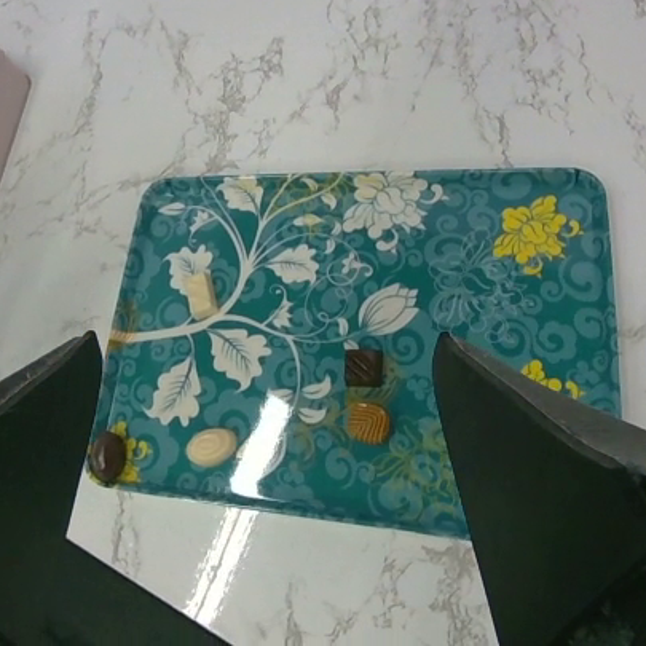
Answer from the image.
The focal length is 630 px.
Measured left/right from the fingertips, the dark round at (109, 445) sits 12.1 cm to the left.
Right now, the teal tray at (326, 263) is 35.2 cm from the gripper tips.
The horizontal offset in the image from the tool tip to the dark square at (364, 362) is 6.9 cm to the right.
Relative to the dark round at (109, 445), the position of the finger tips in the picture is higher.
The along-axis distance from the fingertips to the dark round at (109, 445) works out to 12.3 cm.
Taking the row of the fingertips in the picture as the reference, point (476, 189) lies above it.
